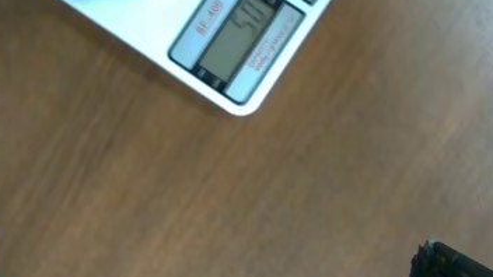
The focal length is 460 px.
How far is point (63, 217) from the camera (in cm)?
29.0
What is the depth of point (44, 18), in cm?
30.2
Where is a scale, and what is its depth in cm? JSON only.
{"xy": [217, 17], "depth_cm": 27.1}
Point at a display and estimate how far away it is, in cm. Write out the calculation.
Pixel: (250, 20)
Edges: (211, 73), (262, 0)
Span in the image = √((262 − 211)² + (73 − 0)²) = 89 px
True span ≈ 5.3 cm
Distance = focal length × true span / span in the image = 460 × 5.3 / 89 = 27.4 cm
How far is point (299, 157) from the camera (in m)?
0.280
